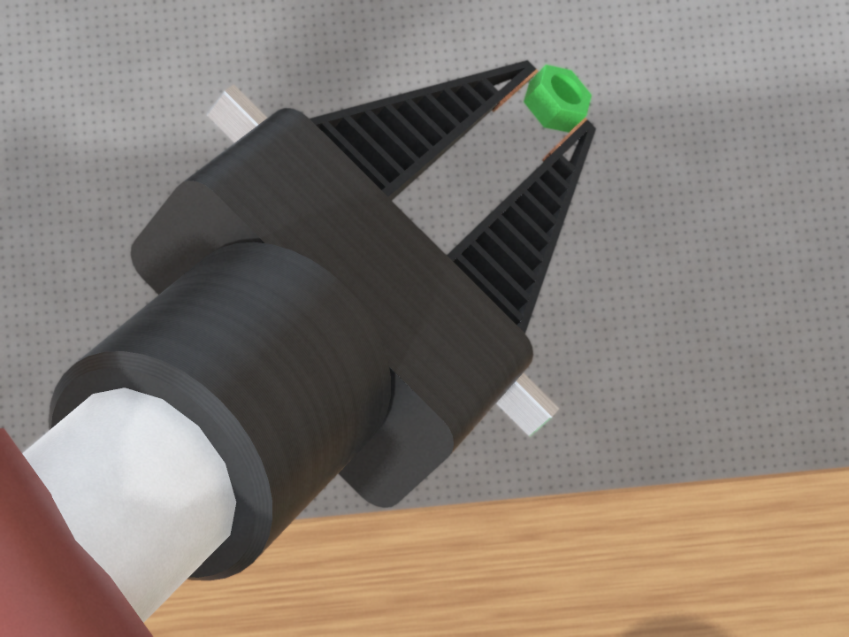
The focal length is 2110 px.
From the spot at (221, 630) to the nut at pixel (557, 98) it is 31.4 cm.
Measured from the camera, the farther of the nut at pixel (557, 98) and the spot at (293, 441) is the nut at pixel (557, 98).
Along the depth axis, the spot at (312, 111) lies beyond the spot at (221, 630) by 97.4 cm.
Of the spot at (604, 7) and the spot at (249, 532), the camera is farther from the spot at (604, 7).
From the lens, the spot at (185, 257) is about 57.5 cm away.
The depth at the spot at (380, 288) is 57.4 cm.
